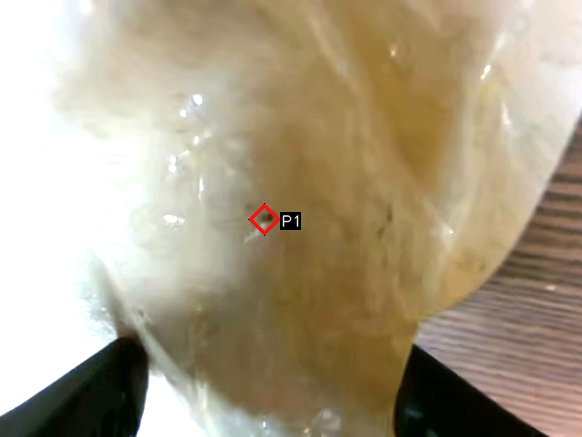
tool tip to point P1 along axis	0.010 metres
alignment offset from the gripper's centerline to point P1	0.001 metres right / 0.033 metres up
